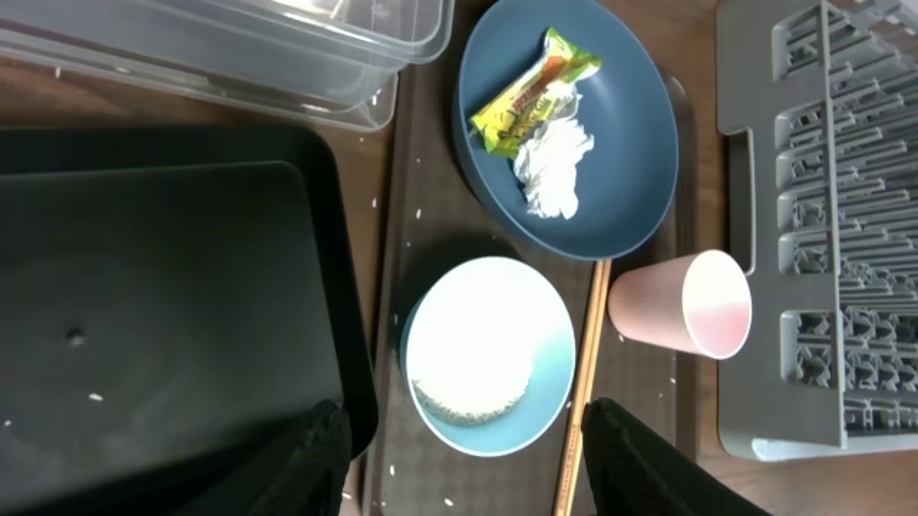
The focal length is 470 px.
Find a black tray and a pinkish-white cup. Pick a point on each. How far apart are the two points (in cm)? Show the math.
Black tray: at (180, 307), depth ≈ 25.2 cm
Pinkish-white cup: at (680, 301), depth ≈ 31.7 cm
Gap across the image ≈ 30.3 cm
Depth gap = 31.7 − 25.2 = 6.5 cm
Total distance = √(gap across the image² + depth gap²) = √(30.3² + 6.5²) = 31.0 cm
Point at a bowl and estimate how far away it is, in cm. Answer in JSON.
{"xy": [626, 171], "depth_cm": 39.3}
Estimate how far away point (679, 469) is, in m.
0.06
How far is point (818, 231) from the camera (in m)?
0.40
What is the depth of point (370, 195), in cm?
31.0
